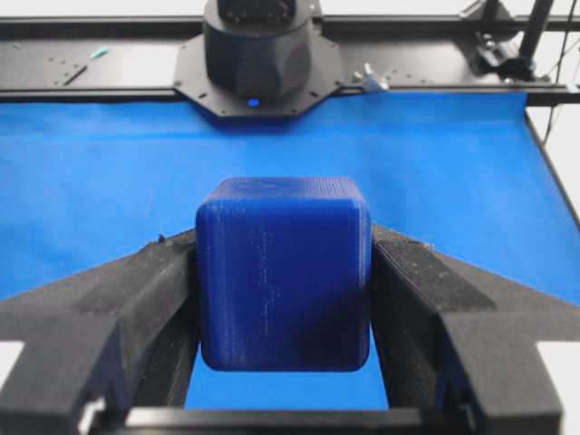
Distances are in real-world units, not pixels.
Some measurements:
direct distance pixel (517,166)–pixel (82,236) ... 450 millimeters
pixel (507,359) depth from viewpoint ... 87 millimeters
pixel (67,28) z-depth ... 773 millimeters
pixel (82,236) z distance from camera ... 541 millimeters
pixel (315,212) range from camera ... 126 millimeters
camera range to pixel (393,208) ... 569 millimeters
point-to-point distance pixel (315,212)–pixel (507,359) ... 52 millimeters
